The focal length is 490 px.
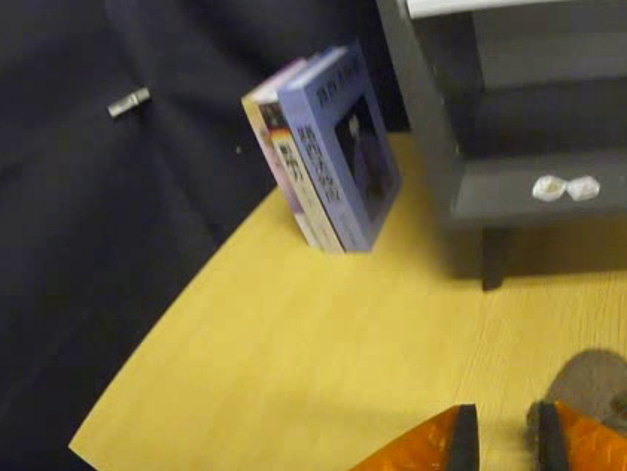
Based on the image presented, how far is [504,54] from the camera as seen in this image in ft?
1.90

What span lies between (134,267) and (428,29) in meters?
0.93

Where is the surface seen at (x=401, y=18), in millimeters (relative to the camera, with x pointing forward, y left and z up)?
(304, -50, 170)

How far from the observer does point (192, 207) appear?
115.8 centimetres

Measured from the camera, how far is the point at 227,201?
115.8cm

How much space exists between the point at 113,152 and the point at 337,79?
2.127ft

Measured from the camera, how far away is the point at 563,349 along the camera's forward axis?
38.4cm

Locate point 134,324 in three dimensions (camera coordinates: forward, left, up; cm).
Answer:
(109.5, 44.2, -23.3)

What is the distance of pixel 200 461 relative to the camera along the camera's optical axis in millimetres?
466

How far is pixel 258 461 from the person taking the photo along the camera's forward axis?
0.44 meters

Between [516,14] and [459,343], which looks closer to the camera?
[459,343]

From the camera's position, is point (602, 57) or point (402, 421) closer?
point (402, 421)

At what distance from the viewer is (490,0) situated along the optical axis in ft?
0.89

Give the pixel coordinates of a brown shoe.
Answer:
[600, 394]

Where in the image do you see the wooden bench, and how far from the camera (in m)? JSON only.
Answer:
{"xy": [320, 352], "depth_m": 0.518}

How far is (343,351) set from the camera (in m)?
0.51

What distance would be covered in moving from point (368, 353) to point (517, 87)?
442 millimetres

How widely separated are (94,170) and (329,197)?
647 millimetres

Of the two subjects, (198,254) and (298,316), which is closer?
(298,316)
